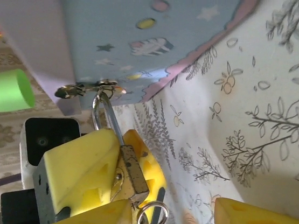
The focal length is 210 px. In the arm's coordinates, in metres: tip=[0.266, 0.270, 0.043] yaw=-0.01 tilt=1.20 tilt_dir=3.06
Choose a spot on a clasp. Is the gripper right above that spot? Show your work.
Clasp: at (86, 89)
Spot straight below the gripper: (231, 191)
Error right in the picture: about -0.058 m
Error up in the picture: about 0.046 m
Picture right, in the arm's axes = (cos(yaw), sin(yaw)) = (cos(-0.01), sin(-0.01)) = (1.000, -0.010)
Picture up, in the arm's axes = (-sin(yaw), cos(yaw)) = (0.010, 1.000)
Move = error right * picture right + error up * picture up = -0.058 * (1.000, -0.010) + 0.046 * (0.010, 1.000) = (-0.058, 0.047) m
Target = tip + move = (0.266, 0.270) + (-0.058, 0.047) = (0.208, 0.317) m
Distance to move = sqrt((-0.058)^2 + 0.047^2) = 0.075 m
Lined up (within 0.02 m)? 0.075 >= 0.02, so no
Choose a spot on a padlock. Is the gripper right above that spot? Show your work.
Padlock: at (132, 169)
Spot straight below the gripper: (231, 191)
Error right in the picture: about -0.016 m
Error up in the picture: about 0.015 m
Picture right, in the arm's axes = (cos(yaw), sin(yaw)) = (cos(-0.01), sin(-0.01)) = (1.000, -0.010)
Picture up, in the arm's axes = (-sin(yaw), cos(yaw)) = (0.010, 1.000)
Move = error right * picture right + error up * picture up = -0.016 * (1.000, -0.010) + 0.015 * (0.010, 1.000) = (-0.016, 0.015) m
Target = tip + move = (0.266, 0.270) + (-0.016, 0.015) = (0.250, 0.285) m
Distance to move = sqrt((-0.016)^2 + 0.015^2) = 0.022 m
Lined up (within 0.02 m)? 0.022 >= 0.02, so no
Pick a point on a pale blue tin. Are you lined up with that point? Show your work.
Pale blue tin: at (158, 43)
Spot straight below the gripper: (231, 191)
Error right in the picture: about -0.018 m
Error up in the picture: about 0.069 m
Picture right, in the arm's axes = (cos(yaw), sin(yaw)) = (cos(-0.01), sin(-0.01)) = (1.000, -0.010)
Picture up, in the arm's axes = (-sin(yaw), cos(yaw)) = (0.010, 1.000)
Move = error right * picture right + error up * picture up = -0.018 * (1.000, -0.010) + 0.069 * (0.010, 1.000) = (-0.017, 0.069) m
Target = tip + move = (0.266, 0.270) + (-0.017, 0.069) = (0.249, 0.339) m
Distance to move = sqrt((-0.017)^2 + 0.069^2) = 0.071 m
Lined up (within 0.02 m)? 0.071 >= 0.02, so no
